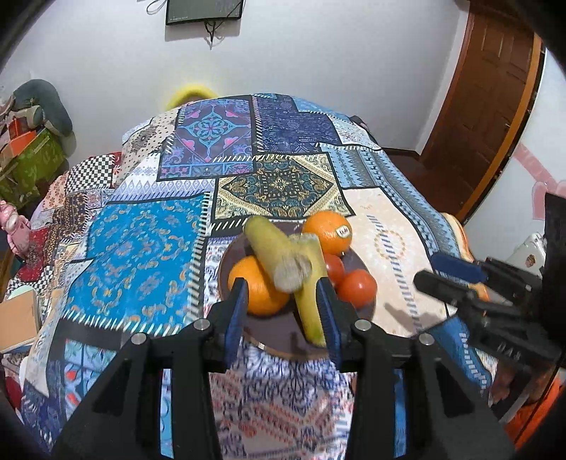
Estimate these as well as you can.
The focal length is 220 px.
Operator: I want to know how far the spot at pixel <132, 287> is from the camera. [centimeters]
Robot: 21 cm
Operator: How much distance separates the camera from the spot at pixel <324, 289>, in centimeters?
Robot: 10 cm
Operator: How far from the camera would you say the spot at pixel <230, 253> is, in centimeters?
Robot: 25 cm
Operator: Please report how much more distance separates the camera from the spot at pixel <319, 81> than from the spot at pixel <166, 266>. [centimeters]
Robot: 94 cm
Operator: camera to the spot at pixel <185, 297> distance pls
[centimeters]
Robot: 22 cm
